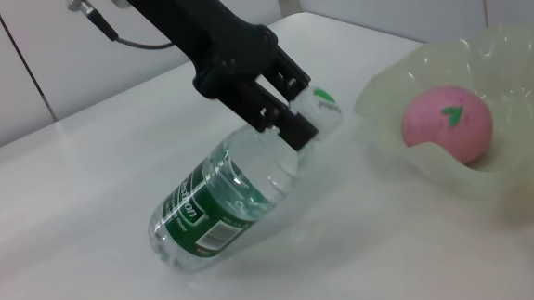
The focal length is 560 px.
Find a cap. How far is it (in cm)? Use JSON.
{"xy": [314, 103], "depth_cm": 37.5}
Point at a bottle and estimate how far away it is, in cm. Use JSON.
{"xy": [252, 170], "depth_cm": 38.3}
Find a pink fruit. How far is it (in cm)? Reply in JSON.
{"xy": [448, 115], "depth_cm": 43.8}
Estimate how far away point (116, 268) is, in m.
0.487
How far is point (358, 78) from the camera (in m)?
0.666
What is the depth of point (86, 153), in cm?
71.1
